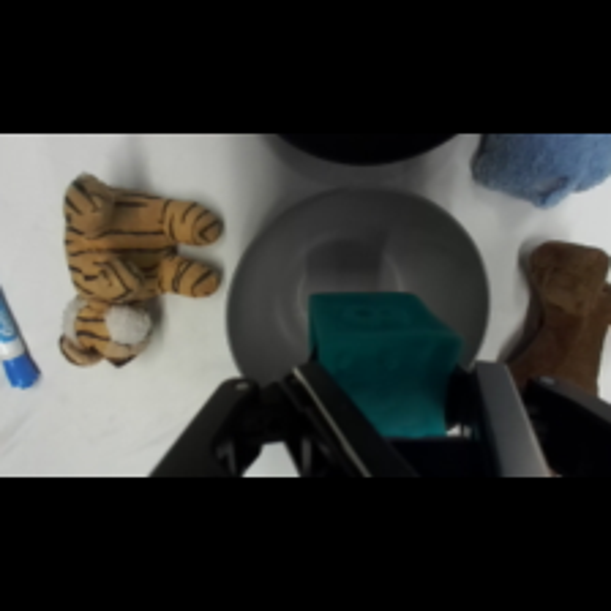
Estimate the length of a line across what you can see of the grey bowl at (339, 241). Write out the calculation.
Actual size ≈ 16.8 cm
Opposite edges: (231, 294), (483, 270)
Apparent size = √((483 − 231)² + (294 − 270)²) = 253 px
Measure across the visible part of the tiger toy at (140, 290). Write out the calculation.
Actual size ≈ 11.1 cm
Opposite edges: (139, 354), (142, 196)
Apparent size = √((142 − 139)² + (354 − 196)²) = 158 px
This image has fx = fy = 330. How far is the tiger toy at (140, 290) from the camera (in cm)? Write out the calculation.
Distance = focal length × actual size / apparent size = 330 × 11.1 / 158 = 23.2 cm
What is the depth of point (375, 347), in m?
0.122
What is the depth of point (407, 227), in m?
0.234
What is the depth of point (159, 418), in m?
0.304
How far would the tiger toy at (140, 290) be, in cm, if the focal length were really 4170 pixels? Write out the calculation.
Distance = focal length × actual size / apparent size = 4170 × 11.1 / 158 = 293.0 cm
